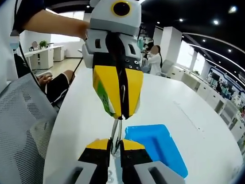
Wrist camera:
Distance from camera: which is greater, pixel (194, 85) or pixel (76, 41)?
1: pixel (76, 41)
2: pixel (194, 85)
1

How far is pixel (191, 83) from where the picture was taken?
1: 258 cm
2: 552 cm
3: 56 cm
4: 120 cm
1

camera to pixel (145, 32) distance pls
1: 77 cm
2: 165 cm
2

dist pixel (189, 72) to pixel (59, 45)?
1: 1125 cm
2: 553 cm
2

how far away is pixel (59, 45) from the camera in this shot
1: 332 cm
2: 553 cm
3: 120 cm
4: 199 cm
1

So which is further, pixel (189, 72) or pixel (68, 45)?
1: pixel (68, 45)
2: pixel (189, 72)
1

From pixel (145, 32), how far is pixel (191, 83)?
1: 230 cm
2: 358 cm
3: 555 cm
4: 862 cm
1

